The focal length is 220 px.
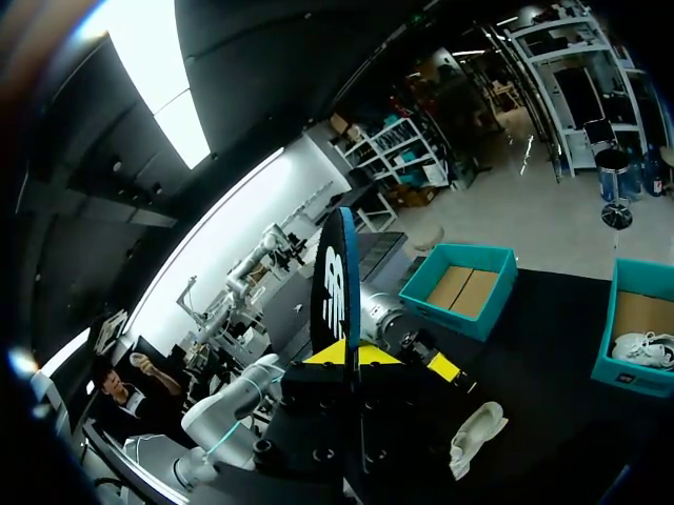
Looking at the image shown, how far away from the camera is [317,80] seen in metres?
3.162

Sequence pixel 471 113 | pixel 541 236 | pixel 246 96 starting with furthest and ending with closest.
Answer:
pixel 471 113, pixel 246 96, pixel 541 236

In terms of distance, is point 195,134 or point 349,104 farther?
point 349,104

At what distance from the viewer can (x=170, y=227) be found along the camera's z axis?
344.0 cm

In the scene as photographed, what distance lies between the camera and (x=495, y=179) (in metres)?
2.654

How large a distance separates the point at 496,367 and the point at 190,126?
2246mm

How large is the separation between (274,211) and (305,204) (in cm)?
92.9

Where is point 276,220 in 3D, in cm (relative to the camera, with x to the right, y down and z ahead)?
(-164.5, -82.4, 447.3)

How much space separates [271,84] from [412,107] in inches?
91.98

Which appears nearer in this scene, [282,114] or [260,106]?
[260,106]

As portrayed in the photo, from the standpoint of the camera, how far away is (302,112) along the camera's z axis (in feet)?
13.909

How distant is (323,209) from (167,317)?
447.4cm

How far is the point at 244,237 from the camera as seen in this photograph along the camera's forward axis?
167.20 inches

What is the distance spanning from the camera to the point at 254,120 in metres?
3.510

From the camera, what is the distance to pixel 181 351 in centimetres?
368.6

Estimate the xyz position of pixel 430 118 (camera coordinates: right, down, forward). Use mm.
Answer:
(1147, -2113, 2694)

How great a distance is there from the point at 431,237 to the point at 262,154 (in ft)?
13.246

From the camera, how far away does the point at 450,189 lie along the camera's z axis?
3.388 m

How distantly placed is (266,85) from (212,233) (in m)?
3.099

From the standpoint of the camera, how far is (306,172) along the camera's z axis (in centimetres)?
463.7

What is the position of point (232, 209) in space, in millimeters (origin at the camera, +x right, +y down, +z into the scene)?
(-2565, -1039, 4098)

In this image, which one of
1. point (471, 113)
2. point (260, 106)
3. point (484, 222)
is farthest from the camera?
point (471, 113)

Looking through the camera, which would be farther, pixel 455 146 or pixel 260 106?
pixel 260 106
